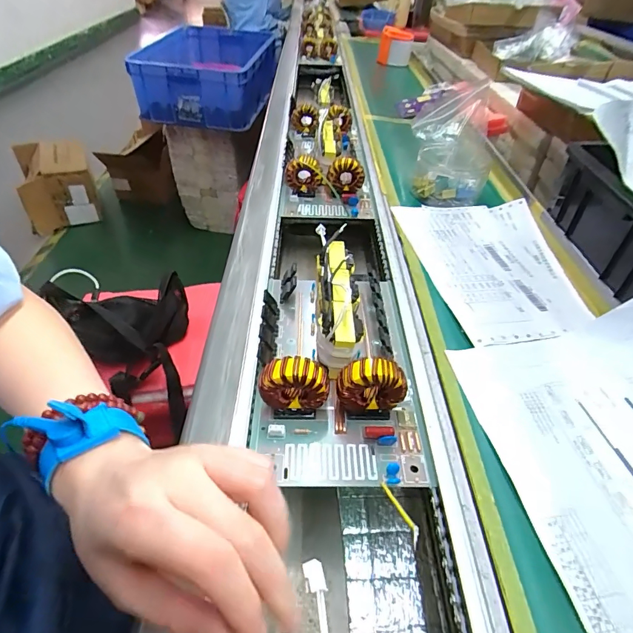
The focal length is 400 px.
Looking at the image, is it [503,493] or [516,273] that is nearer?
[503,493]

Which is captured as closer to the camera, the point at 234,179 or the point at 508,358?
the point at 508,358

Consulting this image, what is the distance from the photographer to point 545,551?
0.795ft

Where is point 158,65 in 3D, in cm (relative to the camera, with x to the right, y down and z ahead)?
(-52.0, -82.5, 131.7)

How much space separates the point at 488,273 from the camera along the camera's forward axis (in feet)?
1.435

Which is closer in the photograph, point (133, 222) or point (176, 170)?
point (176, 170)

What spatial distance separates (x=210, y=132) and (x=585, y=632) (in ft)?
5.356

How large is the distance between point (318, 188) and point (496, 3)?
816 millimetres

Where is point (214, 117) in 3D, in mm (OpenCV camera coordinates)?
(-362, -708, 1426)

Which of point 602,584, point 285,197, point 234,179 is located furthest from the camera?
point 234,179

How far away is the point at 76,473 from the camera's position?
0.207 meters

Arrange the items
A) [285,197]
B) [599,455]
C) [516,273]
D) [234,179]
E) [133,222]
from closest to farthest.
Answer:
[599,455] → [516,273] → [285,197] → [234,179] → [133,222]

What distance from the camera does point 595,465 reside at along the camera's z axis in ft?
0.926

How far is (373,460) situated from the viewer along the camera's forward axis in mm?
292

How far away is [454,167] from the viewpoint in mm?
537

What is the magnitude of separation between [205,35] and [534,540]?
2.168 meters

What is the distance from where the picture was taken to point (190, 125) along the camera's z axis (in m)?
1.475

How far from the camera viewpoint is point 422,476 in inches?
11.22

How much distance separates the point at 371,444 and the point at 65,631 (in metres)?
0.238

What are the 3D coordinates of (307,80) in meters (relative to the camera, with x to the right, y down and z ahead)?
(-0.031, -0.784, 1.329)

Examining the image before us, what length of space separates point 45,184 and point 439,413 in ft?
6.624

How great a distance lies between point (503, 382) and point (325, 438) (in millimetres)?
151

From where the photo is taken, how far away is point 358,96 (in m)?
1.015
